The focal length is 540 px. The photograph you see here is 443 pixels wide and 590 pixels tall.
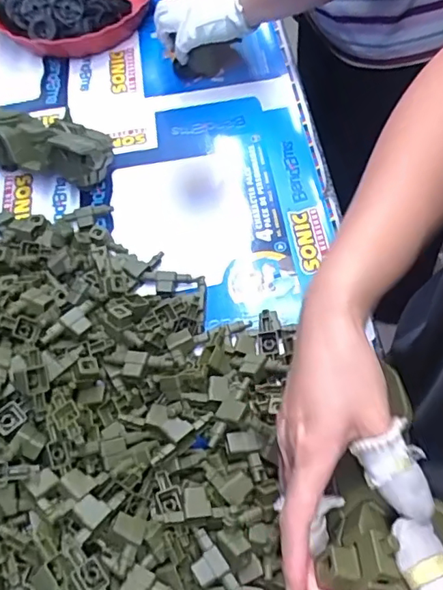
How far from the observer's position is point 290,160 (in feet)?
2.209

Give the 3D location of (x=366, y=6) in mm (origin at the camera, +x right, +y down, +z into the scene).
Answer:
(182, -361, 665)

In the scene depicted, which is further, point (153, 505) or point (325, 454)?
point (153, 505)

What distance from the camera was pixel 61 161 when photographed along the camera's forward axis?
2.095 ft

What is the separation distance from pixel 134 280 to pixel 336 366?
0.344 metres

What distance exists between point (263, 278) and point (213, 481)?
23.1 cm

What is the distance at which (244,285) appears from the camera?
0.596m

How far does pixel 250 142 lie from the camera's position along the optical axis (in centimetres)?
70.0

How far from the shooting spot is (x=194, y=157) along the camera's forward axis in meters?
0.707

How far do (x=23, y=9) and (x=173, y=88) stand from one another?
248 millimetres

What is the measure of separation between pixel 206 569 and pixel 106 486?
0.104 meters

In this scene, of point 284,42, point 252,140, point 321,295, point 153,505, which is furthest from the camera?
point 284,42

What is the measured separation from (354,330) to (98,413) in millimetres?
294

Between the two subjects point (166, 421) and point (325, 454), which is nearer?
point (325, 454)

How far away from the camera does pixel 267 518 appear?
1.466 feet

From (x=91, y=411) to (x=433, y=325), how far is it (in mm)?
329

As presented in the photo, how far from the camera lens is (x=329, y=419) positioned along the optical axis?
0.287m

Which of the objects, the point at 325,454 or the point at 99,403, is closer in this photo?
the point at 325,454

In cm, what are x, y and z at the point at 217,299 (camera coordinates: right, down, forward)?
(-0.4, 0.4, 58.4)

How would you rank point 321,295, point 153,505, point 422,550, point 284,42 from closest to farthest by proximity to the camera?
point 422,550 < point 321,295 < point 153,505 < point 284,42

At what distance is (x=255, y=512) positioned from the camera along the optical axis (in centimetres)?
44.7

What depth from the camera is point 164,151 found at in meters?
0.697

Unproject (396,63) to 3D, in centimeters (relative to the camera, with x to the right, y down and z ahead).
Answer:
(23.1, -30.7, 70.2)
